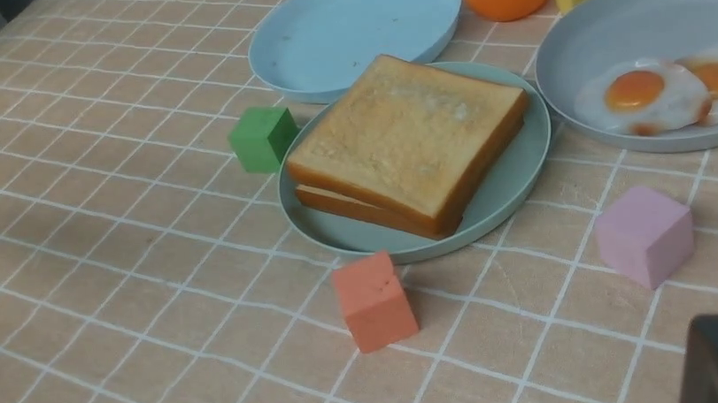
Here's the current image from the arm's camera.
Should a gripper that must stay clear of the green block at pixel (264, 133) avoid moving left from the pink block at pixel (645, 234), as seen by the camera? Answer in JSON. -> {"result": "yes"}
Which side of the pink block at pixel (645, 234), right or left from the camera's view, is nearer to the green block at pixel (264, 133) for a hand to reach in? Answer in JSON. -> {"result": "left"}
